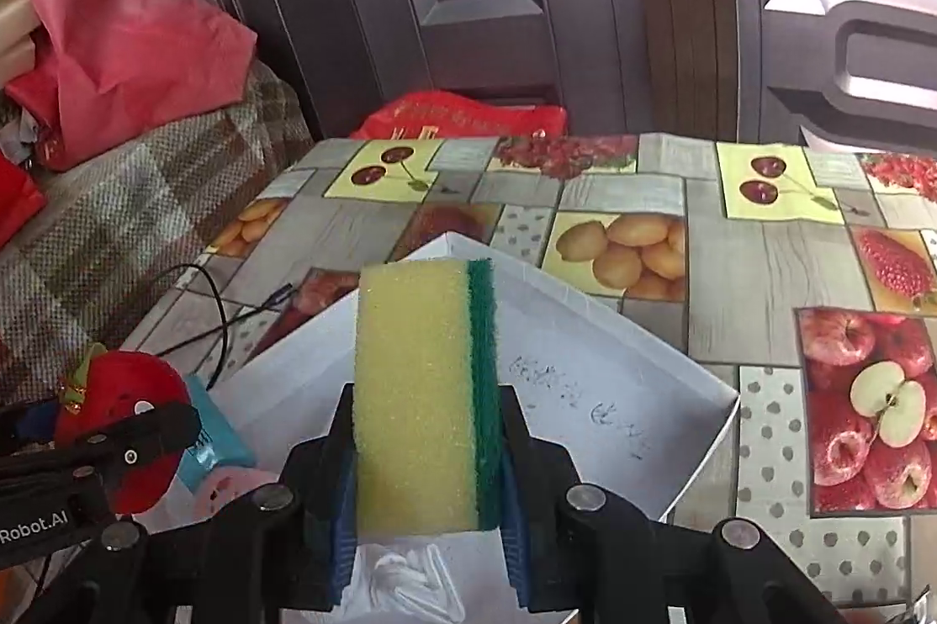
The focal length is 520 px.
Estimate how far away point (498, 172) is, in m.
0.52
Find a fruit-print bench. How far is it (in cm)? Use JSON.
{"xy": [814, 243], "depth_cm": 34.1}
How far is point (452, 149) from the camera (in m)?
0.58
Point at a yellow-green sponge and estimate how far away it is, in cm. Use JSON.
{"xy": [427, 394], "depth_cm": 10.4}
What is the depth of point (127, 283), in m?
0.55
